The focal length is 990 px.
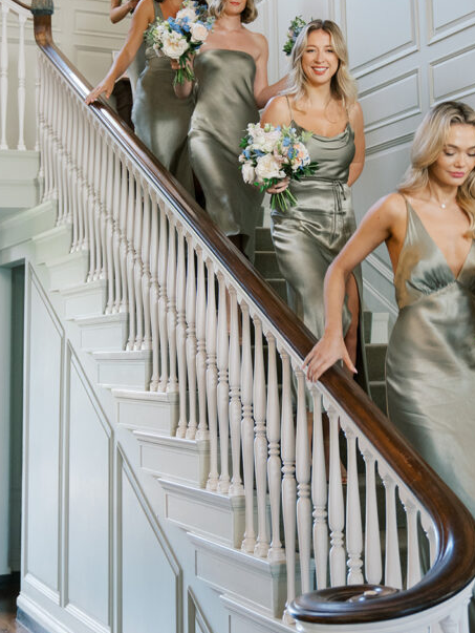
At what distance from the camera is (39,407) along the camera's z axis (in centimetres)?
692

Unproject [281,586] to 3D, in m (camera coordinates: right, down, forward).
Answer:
(0.16, 0.96, 3.58)

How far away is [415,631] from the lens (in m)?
2.15

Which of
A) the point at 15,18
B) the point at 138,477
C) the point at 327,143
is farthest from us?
the point at 15,18

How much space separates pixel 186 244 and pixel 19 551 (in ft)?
17.2

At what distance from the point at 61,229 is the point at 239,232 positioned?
4.83 feet

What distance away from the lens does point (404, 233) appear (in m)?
3.33

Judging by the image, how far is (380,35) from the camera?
617 cm

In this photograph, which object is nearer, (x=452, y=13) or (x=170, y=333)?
(x=170, y=333)

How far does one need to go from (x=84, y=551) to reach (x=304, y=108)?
10.1 ft

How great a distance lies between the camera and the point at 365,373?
13.8ft

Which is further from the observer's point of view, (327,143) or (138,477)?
(138,477)

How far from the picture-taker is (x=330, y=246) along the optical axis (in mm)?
4090

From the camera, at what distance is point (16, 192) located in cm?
655

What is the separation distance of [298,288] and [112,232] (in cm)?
138

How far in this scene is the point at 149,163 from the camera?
442cm

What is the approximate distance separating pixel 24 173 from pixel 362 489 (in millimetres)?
3493

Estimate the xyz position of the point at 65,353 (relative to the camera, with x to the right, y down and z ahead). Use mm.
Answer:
(-1081, 228, 6294)

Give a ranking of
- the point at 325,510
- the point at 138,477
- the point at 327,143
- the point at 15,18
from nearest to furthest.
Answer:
the point at 325,510 < the point at 327,143 < the point at 138,477 < the point at 15,18

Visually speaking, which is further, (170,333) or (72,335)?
(72,335)

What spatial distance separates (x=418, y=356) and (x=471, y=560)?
43.5 inches

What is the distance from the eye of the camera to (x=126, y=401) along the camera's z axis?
16.4ft

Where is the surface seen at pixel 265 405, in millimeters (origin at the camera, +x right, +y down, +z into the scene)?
(109, 339, 3797)
